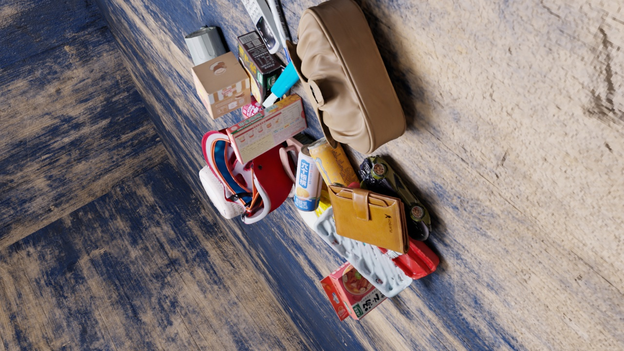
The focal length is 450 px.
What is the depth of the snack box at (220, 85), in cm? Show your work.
Endpoints: (210, 59), (233, 110)
Real span ~ 11.6 cm
Apparent span = sqrt((233 - 210)**2 + (110 - 59)**2) = 56 px
Distance from the camera = focal length * real span / apparent span = 450 * 11.6 / 56 = 93.2 cm
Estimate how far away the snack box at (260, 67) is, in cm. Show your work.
Endpoints: (238, 35), (263, 101)
Real span ~ 14.1 cm
Apparent span = sqrt((263 - 238)**2 + (101 - 35)**2) = 71 px
Distance from the camera = focal length * real span / apparent span = 450 * 14.1 / 71 = 89.4 cm
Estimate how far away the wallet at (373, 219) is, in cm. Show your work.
Endpoints: (327, 186), (407, 251)
Real span ~ 16.3 cm
Apparent span = sqrt((407 - 327)**2 + (251 - 186)**2) = 103 px
Distance from the camera = focal length * real span / apparent span = 450 * 16.3 / 103 = 71.2 cm
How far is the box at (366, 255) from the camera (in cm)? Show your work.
Endpoints: (312, 211), (401, 291)
Real span ~ 21.1 cm
Apparent span = sqrt((401 - 312)**2 + (291 - 211)**2) = 120 px
Distance from the camera = focal length * real span / apparent span = 450 * 21.1 / 120 = 79.1 cm
